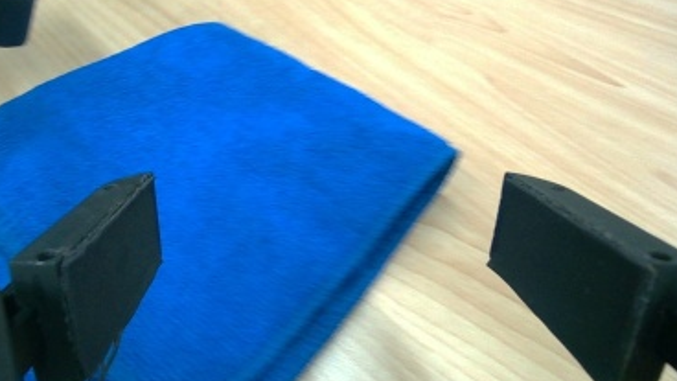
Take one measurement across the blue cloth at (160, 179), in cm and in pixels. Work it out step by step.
Physical size ≈ 16.0 cm
Edges: (33, 89), (347, 312)
Size in pixels = √((347 − 33)² + (312 − 89)²) = 385 px
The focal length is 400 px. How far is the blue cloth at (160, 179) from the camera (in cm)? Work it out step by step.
Depth = focal length × physical size / size in pixels = 400 × 16.0 / 385 = 16.6 cm
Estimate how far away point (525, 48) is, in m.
0.24
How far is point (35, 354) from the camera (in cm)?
6.1
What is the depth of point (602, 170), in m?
0.19
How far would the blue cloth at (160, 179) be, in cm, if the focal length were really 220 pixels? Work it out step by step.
Depth = focal length × physical size / size in pixels = 220 × 16.0 / 385 = 9.1 cm
